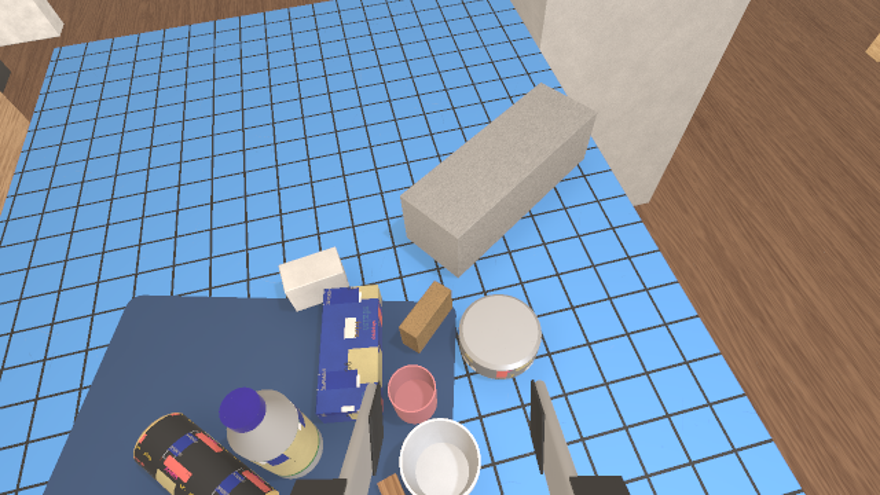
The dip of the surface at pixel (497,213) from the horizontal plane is 89°.
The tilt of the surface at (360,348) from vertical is 90°.
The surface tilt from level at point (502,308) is 0°.
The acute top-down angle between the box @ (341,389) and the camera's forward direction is 1°.
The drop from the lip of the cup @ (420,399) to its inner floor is 3.7 cm.
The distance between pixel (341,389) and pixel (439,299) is 13.2 cm.
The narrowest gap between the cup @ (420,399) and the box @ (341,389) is 1.1 cm.
